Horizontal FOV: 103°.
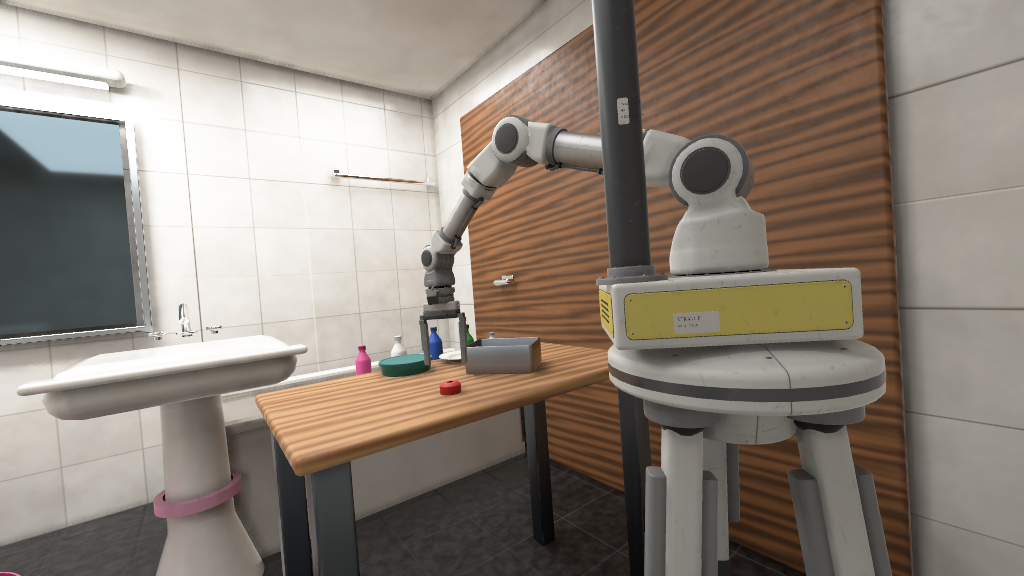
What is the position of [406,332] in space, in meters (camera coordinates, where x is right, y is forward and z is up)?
(-0.802, 3.135, -0.338)

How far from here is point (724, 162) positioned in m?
0.553

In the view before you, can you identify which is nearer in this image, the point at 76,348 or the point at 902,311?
the point at 902,311

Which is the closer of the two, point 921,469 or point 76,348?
point 921,469

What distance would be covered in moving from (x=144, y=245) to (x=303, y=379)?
1090mm

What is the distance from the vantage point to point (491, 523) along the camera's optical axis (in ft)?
5.950

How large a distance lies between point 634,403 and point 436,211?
8.173ft

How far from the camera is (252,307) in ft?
8.328

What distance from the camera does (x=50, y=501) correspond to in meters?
2.011

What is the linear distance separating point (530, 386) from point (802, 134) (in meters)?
1.171

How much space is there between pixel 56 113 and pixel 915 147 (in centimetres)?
350.2

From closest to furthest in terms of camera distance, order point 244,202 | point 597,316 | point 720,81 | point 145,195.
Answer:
point 720,81, point 597,316, point 145,195, point 244,202

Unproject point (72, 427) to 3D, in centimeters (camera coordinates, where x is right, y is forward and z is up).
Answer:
(-219.8, 206.2, -69.8)

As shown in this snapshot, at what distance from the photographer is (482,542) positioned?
1686 mm

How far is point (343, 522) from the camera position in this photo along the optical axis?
0.724 meters

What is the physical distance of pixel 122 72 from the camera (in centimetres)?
221.0

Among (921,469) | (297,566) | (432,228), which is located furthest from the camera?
(432,228)

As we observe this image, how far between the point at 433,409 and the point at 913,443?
1.372m

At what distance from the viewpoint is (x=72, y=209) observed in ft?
6.734

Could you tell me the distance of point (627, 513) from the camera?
1.282m

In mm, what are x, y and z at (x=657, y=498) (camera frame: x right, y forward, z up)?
(190, 538, -275)

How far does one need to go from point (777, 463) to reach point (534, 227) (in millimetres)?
1544

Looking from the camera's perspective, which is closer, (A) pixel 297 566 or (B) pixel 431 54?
(A) pixel 297 566
